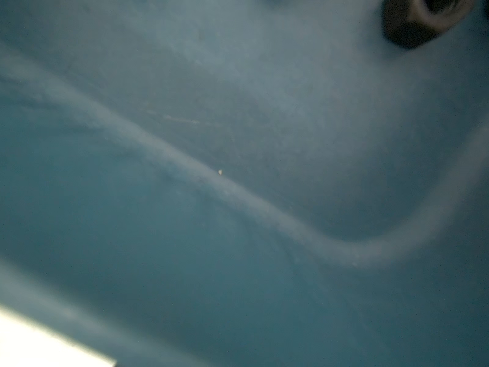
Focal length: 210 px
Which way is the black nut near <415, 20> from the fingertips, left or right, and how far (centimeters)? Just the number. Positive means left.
-6.4
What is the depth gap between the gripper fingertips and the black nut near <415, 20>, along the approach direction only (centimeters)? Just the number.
2.0
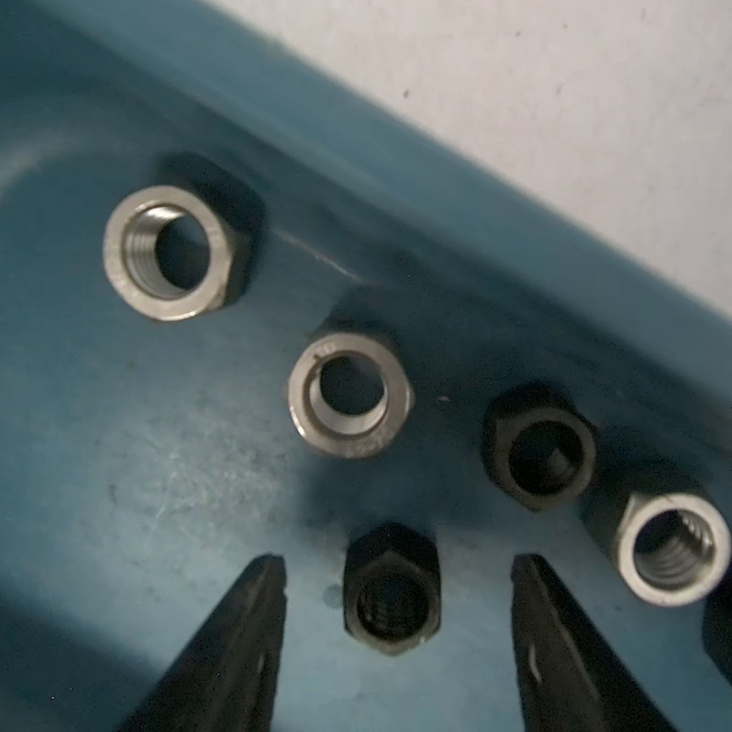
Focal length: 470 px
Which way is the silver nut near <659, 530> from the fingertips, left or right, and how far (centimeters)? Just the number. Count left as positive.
-5.6
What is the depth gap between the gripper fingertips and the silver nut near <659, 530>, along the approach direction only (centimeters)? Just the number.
0.9
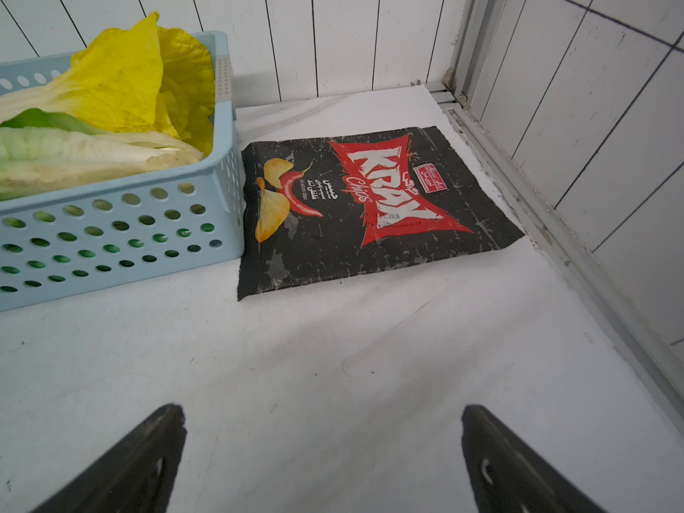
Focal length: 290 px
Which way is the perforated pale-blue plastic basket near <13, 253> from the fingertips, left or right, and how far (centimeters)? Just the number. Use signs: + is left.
18.0
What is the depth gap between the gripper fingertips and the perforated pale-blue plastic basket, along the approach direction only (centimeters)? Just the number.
8.5
